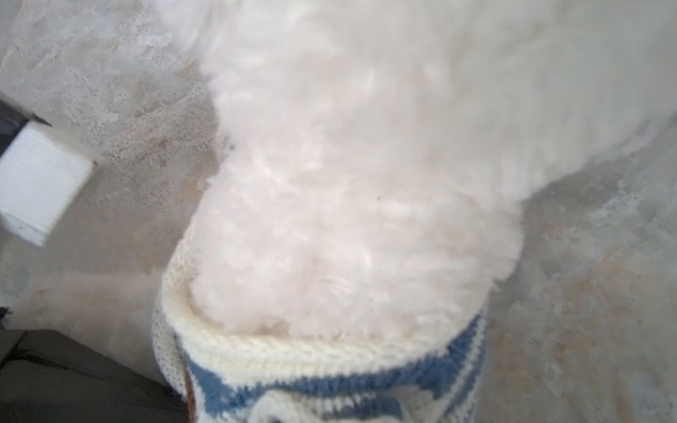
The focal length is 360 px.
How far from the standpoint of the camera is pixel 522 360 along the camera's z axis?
0.147 metres

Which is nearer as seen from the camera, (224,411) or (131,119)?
(224,411)

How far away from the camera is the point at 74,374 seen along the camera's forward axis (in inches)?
4.81

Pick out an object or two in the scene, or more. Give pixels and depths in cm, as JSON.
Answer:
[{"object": "striped shirt", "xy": [329, 386], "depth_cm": 7.1}]

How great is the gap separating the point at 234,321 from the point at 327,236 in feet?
0.100

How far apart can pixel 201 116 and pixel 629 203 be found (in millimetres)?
224

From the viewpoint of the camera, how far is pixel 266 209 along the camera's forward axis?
0.254ft

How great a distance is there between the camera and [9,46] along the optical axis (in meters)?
0.310

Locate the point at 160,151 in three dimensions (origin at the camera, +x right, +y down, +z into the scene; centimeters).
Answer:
(-11.4, -3.5, 22.8)

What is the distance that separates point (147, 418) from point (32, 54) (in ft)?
1.058

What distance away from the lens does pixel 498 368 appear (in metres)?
0.148

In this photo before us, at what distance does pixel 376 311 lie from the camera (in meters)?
0.074

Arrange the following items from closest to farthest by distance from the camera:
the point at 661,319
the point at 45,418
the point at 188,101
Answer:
the point at 45,418, the point at 661,319, the point at 188,101

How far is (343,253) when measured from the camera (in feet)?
0.243

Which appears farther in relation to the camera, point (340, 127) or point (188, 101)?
point (188, 101)

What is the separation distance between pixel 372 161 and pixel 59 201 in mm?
96

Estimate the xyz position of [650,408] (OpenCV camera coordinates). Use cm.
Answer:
(11.1, 6.5, 13.3)

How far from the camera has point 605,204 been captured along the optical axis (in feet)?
0.508
